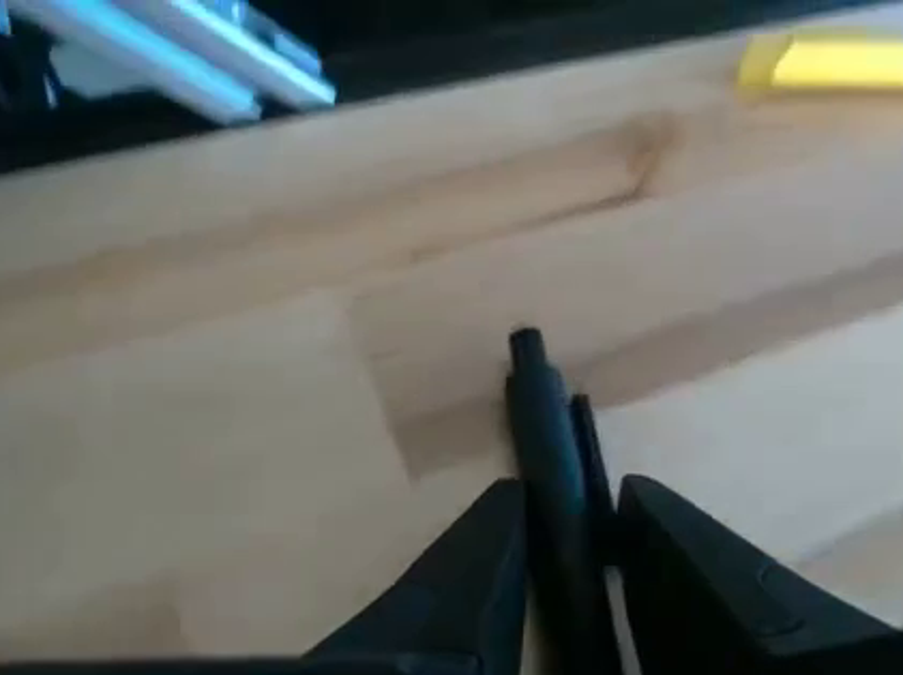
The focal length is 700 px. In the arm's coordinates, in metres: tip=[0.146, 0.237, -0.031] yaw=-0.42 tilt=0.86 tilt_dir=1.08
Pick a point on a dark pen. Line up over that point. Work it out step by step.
Dark pen: at (541, 429)
Where the gripper would land: (568, 505)
Error right in the image ≈ -0.006 m
Error up in the image ≈ 0.004 m
Image right, in the arm's axes = (cos(yaw), sin(yaw)) = (cos(-0.42), sin(-0.42)) = (0.913, -0.408)
Image up, in the arm's axes = (-sin(yaw), cos(yaw)) = (0.408, 0.913)
Move = error right × image right + error up × image up = -0.006 × (0.913, -0.408) + 0.004 × (0.408, 0.913) = (-0.004, 0.006) m
Goal = tip + move = (0.146, 0.237) + (-0.004, 0.006) = (0.142, 0.243) m
Length of the move = √((-0.004)² + 0.006²) = 0.007 m
Lined up to begin with (within 0.02 m)? 0.007 < 0.02, so yes
